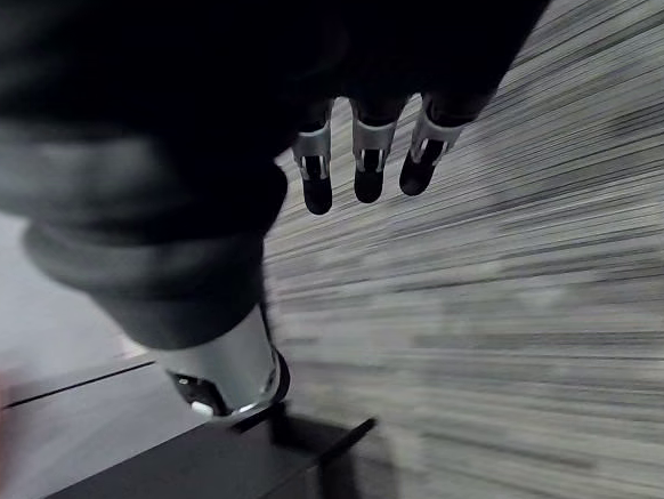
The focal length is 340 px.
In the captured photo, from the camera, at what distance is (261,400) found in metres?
0.174

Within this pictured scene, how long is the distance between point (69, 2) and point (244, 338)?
0.095 metres

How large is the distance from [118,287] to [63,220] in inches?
0.79

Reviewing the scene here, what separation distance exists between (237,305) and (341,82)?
2.74 inches

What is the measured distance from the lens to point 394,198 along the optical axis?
623mm

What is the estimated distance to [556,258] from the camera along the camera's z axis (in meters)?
0.478

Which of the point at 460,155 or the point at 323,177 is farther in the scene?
the point at 460,155

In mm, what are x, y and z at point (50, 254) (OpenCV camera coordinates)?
(-58, 1, 71)

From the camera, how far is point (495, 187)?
1.682 ft

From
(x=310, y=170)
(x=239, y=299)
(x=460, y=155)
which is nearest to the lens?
(x=239, y=299)

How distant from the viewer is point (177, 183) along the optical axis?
6.3 cm

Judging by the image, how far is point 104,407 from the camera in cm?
82.2

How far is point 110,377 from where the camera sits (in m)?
0.845

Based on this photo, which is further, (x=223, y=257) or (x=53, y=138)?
(x=223, y=257)

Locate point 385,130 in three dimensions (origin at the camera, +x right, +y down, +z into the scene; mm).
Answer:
(20, -45, 134)

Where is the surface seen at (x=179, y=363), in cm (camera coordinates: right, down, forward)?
(-5.0, 3.8, 11.1)

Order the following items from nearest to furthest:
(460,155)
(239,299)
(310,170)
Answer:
(239,299) → (310,170) → (460,155)

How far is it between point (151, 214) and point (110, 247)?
0.014 meters

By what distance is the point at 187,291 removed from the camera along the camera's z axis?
89 mm

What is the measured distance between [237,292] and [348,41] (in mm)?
73

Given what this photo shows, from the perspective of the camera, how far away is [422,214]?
591 millimetres

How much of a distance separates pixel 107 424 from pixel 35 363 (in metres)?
0.221

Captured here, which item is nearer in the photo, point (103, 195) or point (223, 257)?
point (103, 195)
